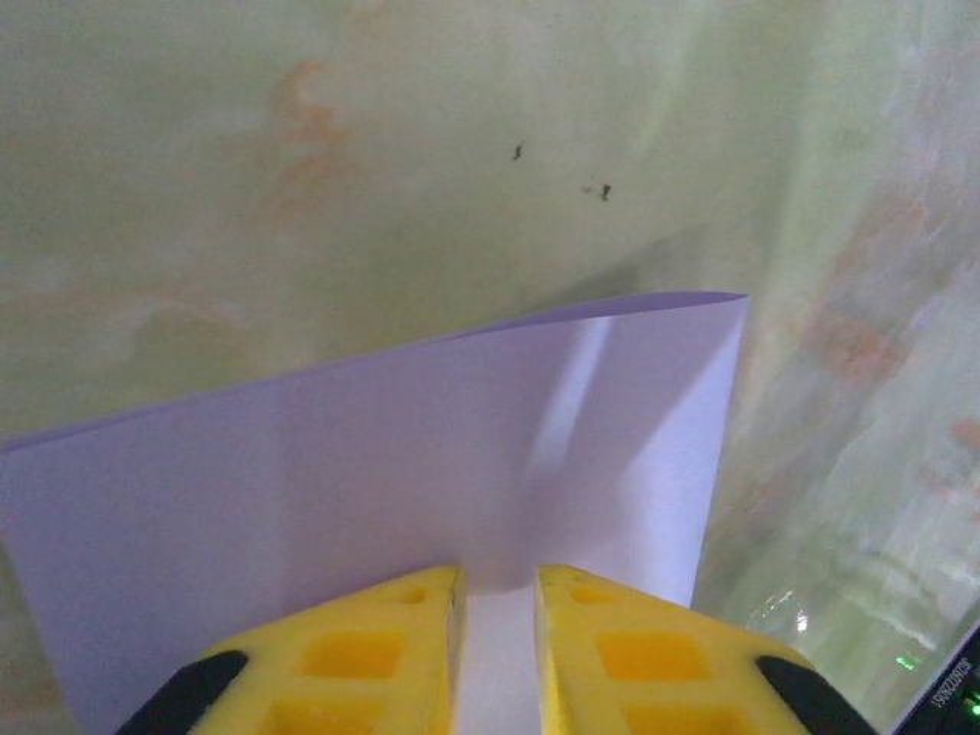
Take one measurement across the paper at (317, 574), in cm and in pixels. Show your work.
Real size ≈ 10.4 cm
Edges: (43, 639), (712, 481)
Apparent size = √((712 − 43)² + (639 − 481)²) = 687 px
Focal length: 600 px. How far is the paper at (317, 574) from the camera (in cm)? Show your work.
Depth = focal length × real size ÷ apparent size = 600 × 10.4 ÷ 687 = 9.1 cm
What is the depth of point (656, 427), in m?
0.10
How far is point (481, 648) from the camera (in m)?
0.10
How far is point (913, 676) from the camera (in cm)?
30.9
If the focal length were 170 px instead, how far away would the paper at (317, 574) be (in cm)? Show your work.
Depth = focal length × real size ÷ apparent size = 170 × 10.4 ÷ 687 = 2.6 cm
